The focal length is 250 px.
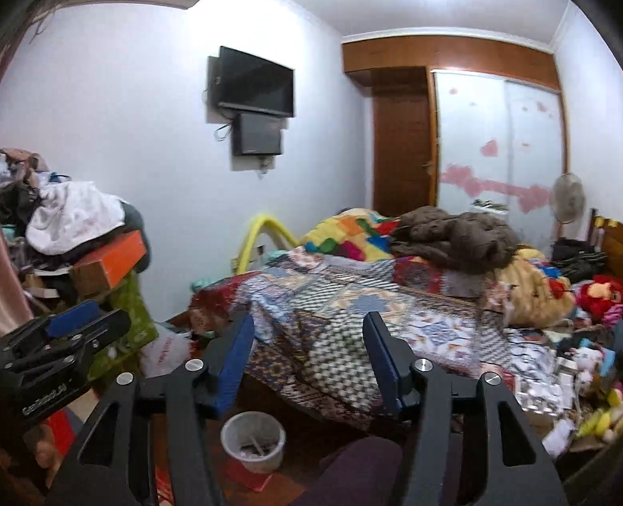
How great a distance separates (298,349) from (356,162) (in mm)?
2749

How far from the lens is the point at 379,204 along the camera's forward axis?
329.3cm

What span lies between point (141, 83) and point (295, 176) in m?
1.42

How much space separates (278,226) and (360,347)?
1386 mm

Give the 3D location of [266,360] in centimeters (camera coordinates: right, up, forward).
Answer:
(-12.4, -29.9, 63.1)

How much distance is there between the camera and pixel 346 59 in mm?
2226

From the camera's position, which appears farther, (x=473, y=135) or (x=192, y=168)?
(x=473, y=135)

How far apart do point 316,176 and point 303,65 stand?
110.0cm

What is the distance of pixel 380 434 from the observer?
0.46 metres

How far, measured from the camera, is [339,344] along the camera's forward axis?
601 mm

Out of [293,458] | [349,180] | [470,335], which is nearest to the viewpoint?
[470,335]

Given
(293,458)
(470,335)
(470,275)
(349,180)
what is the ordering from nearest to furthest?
(470,335) < (293,458) < (470,275) < (349,180)

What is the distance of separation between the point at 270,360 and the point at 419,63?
2.87 meters

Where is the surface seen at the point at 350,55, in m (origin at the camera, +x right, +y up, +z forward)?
(0.476, 2.326, 2.178)

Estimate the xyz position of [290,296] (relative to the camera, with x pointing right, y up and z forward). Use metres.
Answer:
(-0.066, -0.139, 0.765)

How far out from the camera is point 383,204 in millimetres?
3252

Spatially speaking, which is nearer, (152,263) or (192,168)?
(152,263)

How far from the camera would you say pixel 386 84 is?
8.384 ft

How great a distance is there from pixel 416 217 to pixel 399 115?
237.8cm

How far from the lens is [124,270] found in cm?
58.3

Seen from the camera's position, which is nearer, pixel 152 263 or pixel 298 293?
pixel 298 293

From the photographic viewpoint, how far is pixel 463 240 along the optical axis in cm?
74.3

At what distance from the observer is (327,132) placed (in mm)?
2279
